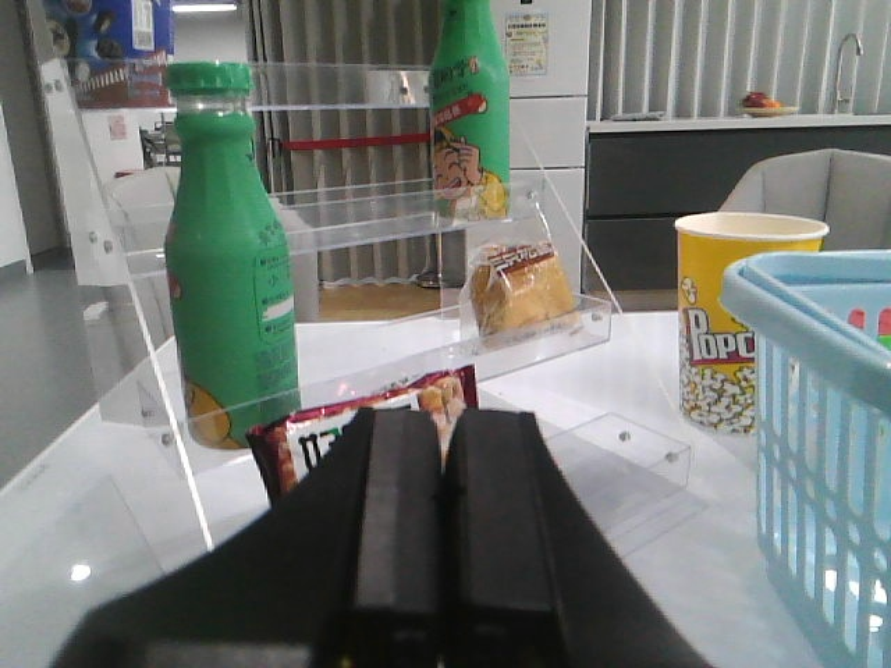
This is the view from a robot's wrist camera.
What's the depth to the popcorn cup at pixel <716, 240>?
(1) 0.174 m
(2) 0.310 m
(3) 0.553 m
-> (3)
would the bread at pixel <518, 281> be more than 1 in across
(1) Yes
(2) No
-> (1)
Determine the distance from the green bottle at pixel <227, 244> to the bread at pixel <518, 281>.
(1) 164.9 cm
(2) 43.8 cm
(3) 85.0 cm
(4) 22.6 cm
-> (4)
